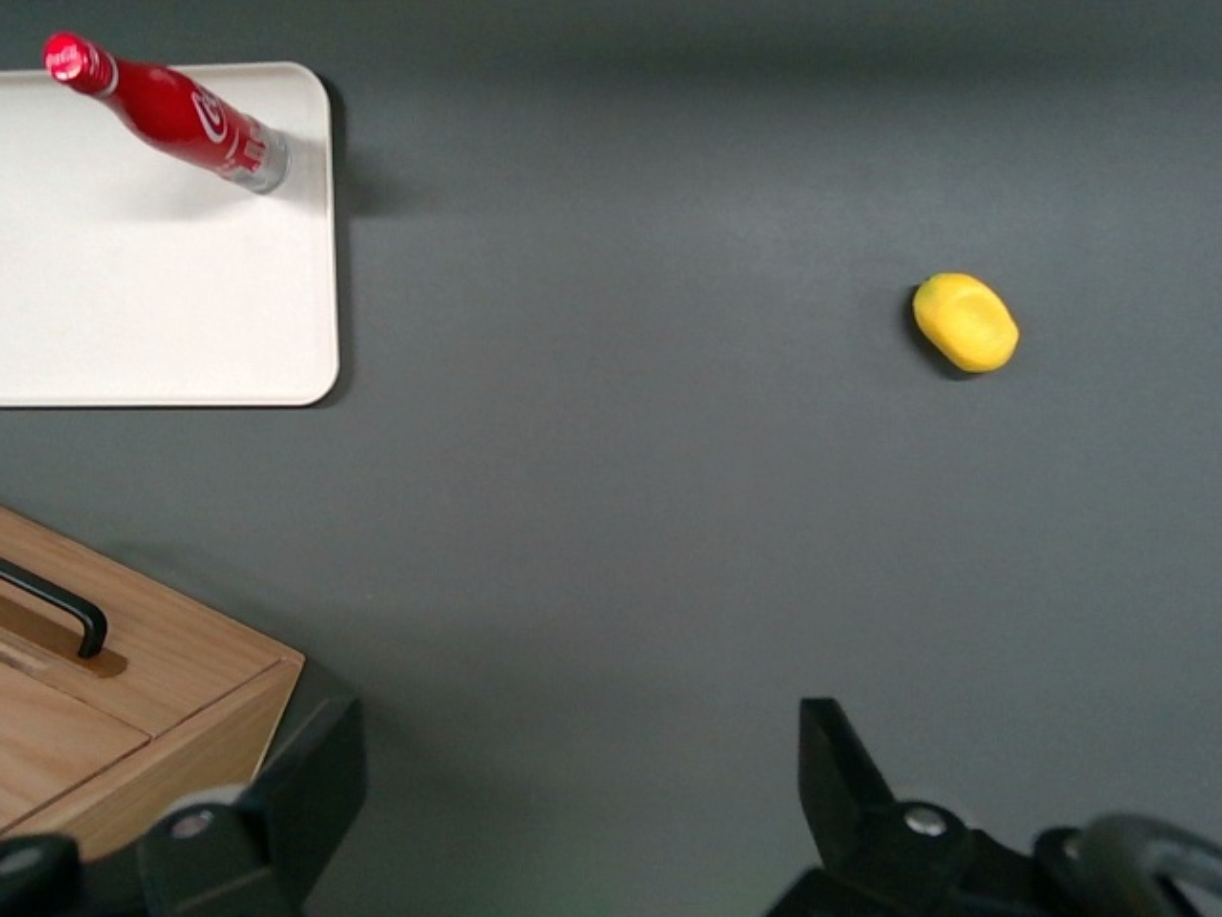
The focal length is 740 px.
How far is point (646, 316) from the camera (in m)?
0.579
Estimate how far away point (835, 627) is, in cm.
59.6
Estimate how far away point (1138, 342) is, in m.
0.560
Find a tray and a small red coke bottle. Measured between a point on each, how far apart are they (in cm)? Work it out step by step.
Tray: pixel (159, 285), depth ≈ 60.2 cm
Small red coke bottle: pixel (167, 109), depth ≈ 46.2 cm
Offset in the image plane ≈ 12.1 cm
Depth offset = 60.2 − 46.2 = 14.0 cm
Distance = √(offset in the image plane² + depth offset²) = √(12.1² + 14.0²) = 18.5 cm
